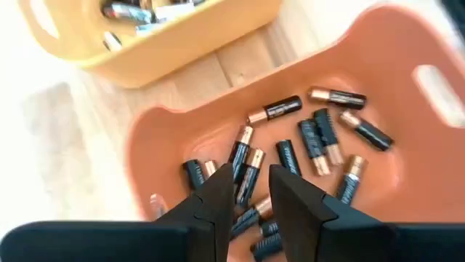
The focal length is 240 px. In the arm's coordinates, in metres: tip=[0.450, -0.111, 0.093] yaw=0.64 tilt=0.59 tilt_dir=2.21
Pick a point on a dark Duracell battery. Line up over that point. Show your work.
Dark Duracell battery: at (365, 129)
Spot straight below the gripper: (247, 181)
Offset right in the image ≈ 0.100 m
Offset up in the image ≈ 0.042 m
Image right, in the arm's axes = (cos(yaw), sin(yaw)) = (cos(0.64), sin(0.64)) = (0.802, 0.597)
Image up, in the arm's axes = (-sin(yaw), cos(yaw)) = (-0.597, 0.802)
Move = offset right * image right + offset up * image up = 0.100 * (0.802, 0.597) + 0.042 * (-0.597, 0.802) = (0.055, 0.093) m
New position = tip + move = (0.450, -0.111) + (0.055, 0.093) = (0.505, -0.018) m
Distance to move = sqrt(0.055^2 + 0.093^2) = 0.108 m
Already lined up (within 0.02 m)? 0.108 >= 0.02, so no
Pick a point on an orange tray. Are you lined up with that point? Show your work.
Orange tray: at (410, 191)
Spot straight below the gripper: (247, 181)
Offset right in the image ≈ 0.130 m
Offset up in the image ≈ -0.008 m
Image right, in the arm's axes = (cos(yaw), sin(yaw)) = (cos(0.64), sin(0.64)) = (0.802, 0.597)
Image up, in the arm's axes = (-sin(yaw), cos(yaw)) = (-0.597, 0.802)
Move = offset right * image right + offset up * image up = 0.130 * (0.802, 0.597) + (-0.008) * (-0.597, 0.802) = (0.109, 0.071) m
New position = tip + move = (0.450, -0.111) + (0.109, 0.071) = (0.559, -0.040) m
Distance to move = sqrt(0.109^2 + 0.071^2) = 0.130 m
Lined up (within 0.02 m)? 0.130 >= 0.02, so no
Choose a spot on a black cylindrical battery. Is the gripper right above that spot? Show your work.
Black cylindrical battery: at (192, 167)
Spot straight below the gripper: (247, 181)
Offset right in the image ≈ -0.044 m
Offset up in the image ≈ 0.011 m
Image right, in the arm's axes = (cos(yaw), sin(yaw)) = (cos(0.64), sin(0.64)) = (0.802, 0.597)
Image up, in the arm's axes = (-sin(yaw), cos(yaw)) = (-0.597, 0.802)
Move = offset right * image right + offset up * image up = -0.044 * (0.802, 0.597) + 0.011 * (-0.597, 0.802) = (-0.042, -0.017) m
New position = tip + move = (0.450, -0.111) + (-0.042, -0.017) = (0.408, -0.128) m
Distance to move = sqrt((-0.042)^2 + (-0.017)^2) = 0.045 m
Lined up (within 0.02 m)? 0.045 >= 0.02, so no
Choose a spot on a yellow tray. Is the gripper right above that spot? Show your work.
Yellow tray: at (154, 54)
Spot straight below the gripper: (247, 181)
Offset right in the image ≈ -0.066 m
Offset up in the image ≈ 0.085 m
Image right, in the arm's axes = (cos(yaw), sin(yaw)) = (cos(0.64), sin(0.64)) = (0.802, 0.597)
Image up, in the arm's axes = (-sin(yaw), cos(yaw)) = (-0.597, 0.802)
Move = offset right * image right + offset up * image up = -0.066 * (0.802, 0.597) + 0.085 * (-0.597, 0.802) = (-0.104, 0.029) m
New position = tip + move = (0.450, -0.111) + (-0.104, 0.029) = (0.346, -0.082) m
Distance to move = sqrt((-0.104)^2 + 0.029^2) = 0.108 m
Lined up (within 0.02 m)? 0.108 >= 0.02, so no
